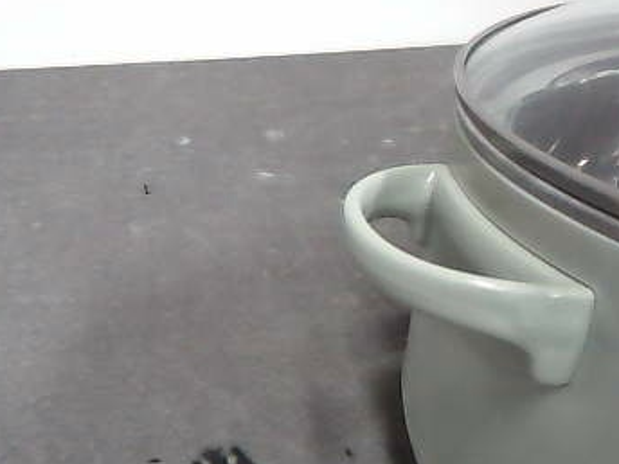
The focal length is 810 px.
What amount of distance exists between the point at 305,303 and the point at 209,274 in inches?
2.22

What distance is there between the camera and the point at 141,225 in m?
0.47

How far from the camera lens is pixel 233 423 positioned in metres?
0.32

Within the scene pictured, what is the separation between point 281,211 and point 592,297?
1.054 feet

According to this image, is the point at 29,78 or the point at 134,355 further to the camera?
the point at 29,78

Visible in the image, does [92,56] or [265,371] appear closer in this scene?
[265,371]

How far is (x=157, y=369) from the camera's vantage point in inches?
13.82

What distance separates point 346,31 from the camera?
0.79 meters

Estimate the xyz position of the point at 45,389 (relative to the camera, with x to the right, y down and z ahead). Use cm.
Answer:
(-11.2, 6.7, 33.6)

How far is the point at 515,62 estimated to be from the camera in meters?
0.28

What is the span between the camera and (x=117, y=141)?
0.59m

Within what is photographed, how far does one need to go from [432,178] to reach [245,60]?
557mm

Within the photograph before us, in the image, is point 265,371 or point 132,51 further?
point 132,51

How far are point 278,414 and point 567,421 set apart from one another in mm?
157

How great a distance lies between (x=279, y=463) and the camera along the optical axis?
11.94 inches

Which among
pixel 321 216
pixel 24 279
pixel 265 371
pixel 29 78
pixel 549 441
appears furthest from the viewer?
pixel 29 78

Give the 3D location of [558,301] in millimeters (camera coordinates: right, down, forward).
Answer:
(53, 15, 182)

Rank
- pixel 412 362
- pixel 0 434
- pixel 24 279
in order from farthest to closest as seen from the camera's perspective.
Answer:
pixel 24 279 → pixel 0 434 → pixel 412 362

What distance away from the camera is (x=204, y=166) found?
551 millimetres

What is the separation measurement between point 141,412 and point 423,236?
5.92 inches

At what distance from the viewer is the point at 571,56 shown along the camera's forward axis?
296 millimetres

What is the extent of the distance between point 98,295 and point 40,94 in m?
0.34

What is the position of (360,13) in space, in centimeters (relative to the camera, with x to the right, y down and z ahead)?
(4.5, -20.0, 78.6)
